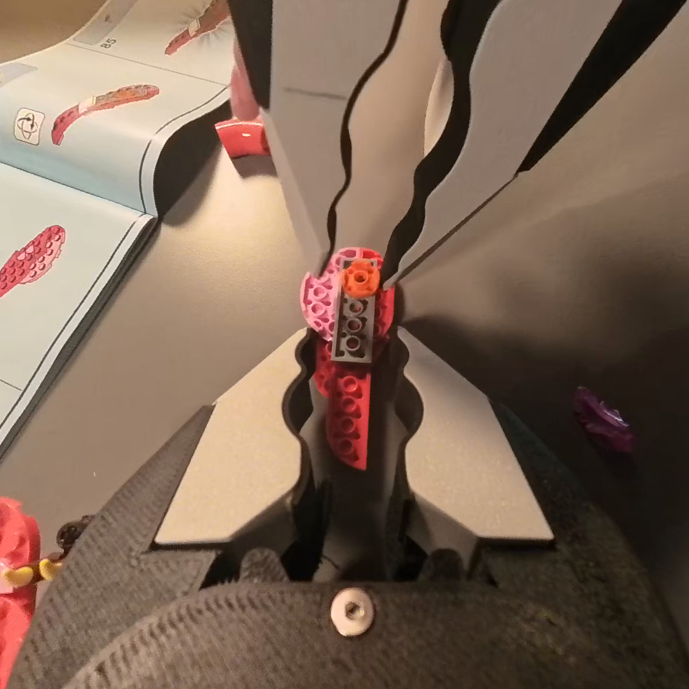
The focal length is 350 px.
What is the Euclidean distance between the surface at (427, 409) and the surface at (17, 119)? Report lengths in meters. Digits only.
0.250
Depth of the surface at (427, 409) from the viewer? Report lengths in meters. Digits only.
0.091
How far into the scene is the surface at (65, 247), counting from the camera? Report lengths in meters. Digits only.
0.184
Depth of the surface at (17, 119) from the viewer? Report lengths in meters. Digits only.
0.196
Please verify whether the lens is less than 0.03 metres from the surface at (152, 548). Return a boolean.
false
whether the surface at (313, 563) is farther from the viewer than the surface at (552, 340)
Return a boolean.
false
